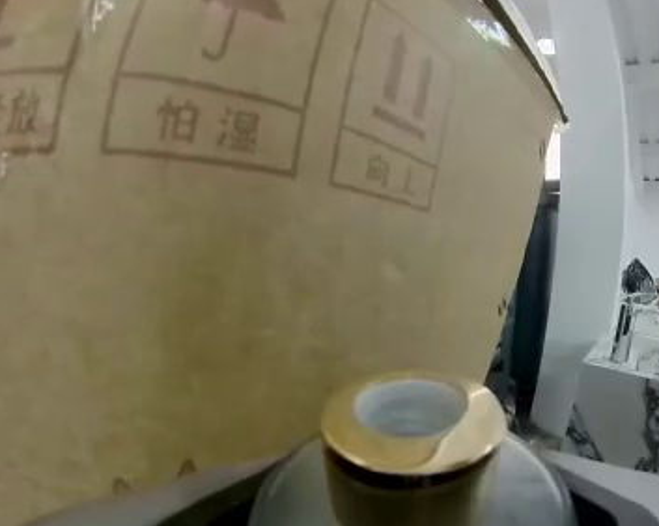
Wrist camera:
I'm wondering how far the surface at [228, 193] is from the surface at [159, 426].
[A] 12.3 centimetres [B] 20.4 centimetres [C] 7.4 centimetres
[C] 7.4 centimetres
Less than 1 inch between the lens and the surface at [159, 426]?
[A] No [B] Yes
[A] No
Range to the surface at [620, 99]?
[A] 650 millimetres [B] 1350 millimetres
[A] 650 millimetres
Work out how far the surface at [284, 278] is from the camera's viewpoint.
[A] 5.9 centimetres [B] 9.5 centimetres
[B] 9.5 centimetres
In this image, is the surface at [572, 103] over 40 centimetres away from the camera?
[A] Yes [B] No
[A] Yes
